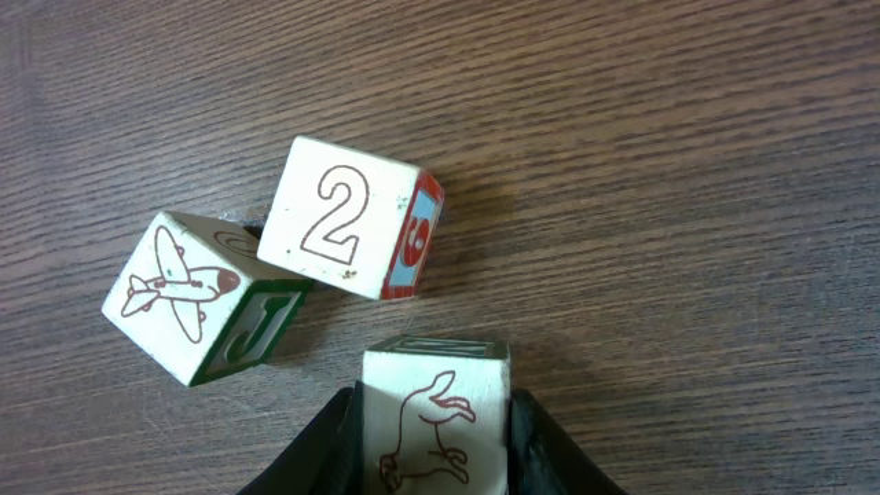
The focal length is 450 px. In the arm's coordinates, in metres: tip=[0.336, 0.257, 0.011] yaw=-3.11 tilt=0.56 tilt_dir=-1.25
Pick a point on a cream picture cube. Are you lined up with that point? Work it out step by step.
Cream picture cube: at (435, 378)
Where the gripper would land: (434, 410)
Offset right in the picture ≈ 0.002 m
Offset up in the picture ≈ 0.008 m
Picture right, in the arm's axes = (cos(yaw), sin(yaw)) = (cos(-3.11), sin(-3.11)) = (-1.000, -0.032)
Picture up, in the arm's axes = (-sin(yaw), cos(yaw)) = (0.032, -1.000)
Move = offset right * picture right + offset up * picture up = 0.002 * (-1.000, -0.032) + 0.008 * (0.032, -1.000) = (-0.002, -0.008) m
Target = tip + move = (0.336, 0.257) + (-0.002, -0.008) = (0.334, 0.249) m
Length of the move = sqrt((-0.002)^2 + (-0.008)^2) = 0.008 m
Lined up (within 0.02 m)? 0.008 < 0.02, so yes
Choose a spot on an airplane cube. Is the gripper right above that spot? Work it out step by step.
Airplane cube: at (202, 303)
Where the gripper would land: (434, 410)
Offset right in the picture ≈ -0.050 m
Offset up in the picture ≈ 0.022 m
Picture right, in the arm's axes = (cos(yaw), sin(yaw)) = (cos(-3.11), sin(-3.11)) = (-1.000, -0.032)
Picture up, in the arm's axes = (-sin(yaw), cos(yaw)) = (0.032, -1.000)
Move = offset right * picture right + offset up * picture up = -0.050 * (-1.000, -0.032) + 0.022 * (0.032, -1.000) = (0.051, -0.020) m
Target = tip + move = (0.336, 0.257) + (0.051, -0.020) = (0.387, 0.237) m
Length of the move = sqrt(0.051^2 + (-0.020)^2) = 0.055 m
Lined up (within 0.02 m)? 0.055 >= 0.02, so no
